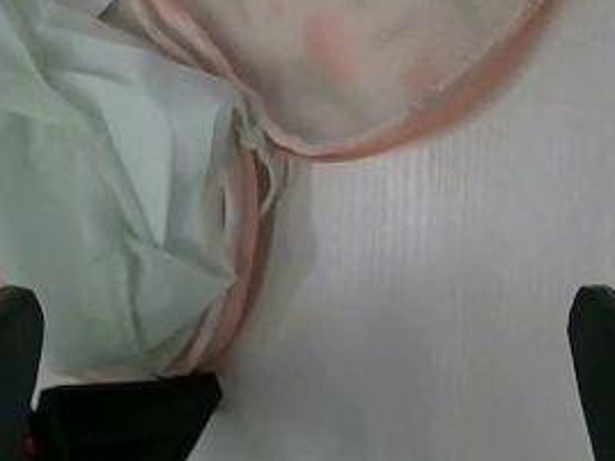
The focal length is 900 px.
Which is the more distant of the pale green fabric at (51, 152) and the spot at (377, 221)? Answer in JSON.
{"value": "pale green fabric at (51, 152)"}
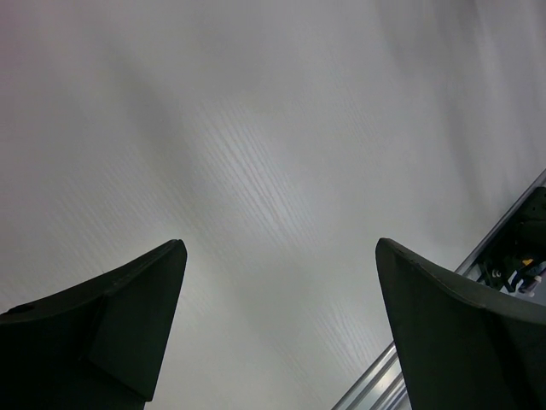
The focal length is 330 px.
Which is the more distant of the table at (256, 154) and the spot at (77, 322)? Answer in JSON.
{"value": "table at (256, 154)"}
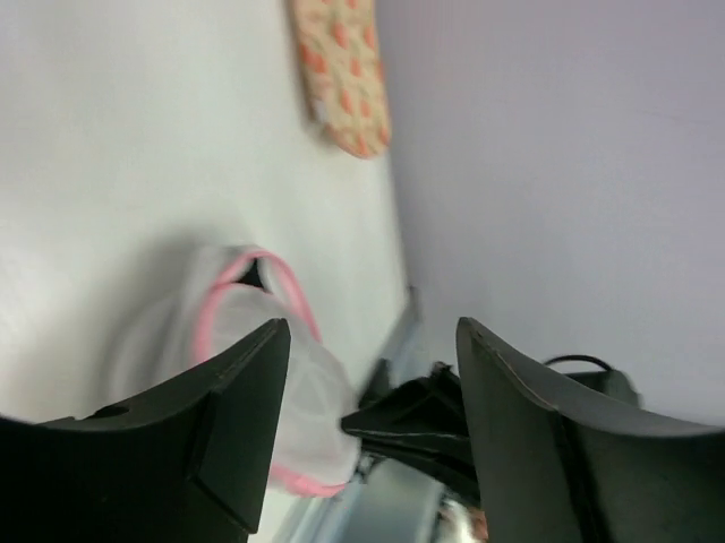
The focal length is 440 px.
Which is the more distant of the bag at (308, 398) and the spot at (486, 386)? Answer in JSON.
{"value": "bag at (308, 398)"}
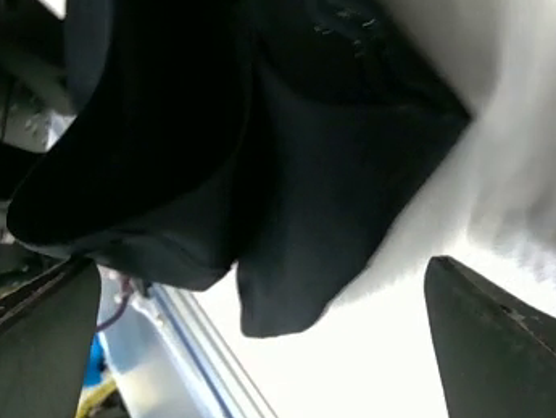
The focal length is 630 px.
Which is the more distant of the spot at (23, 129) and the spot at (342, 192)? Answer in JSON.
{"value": "spot at (23, 129)"}
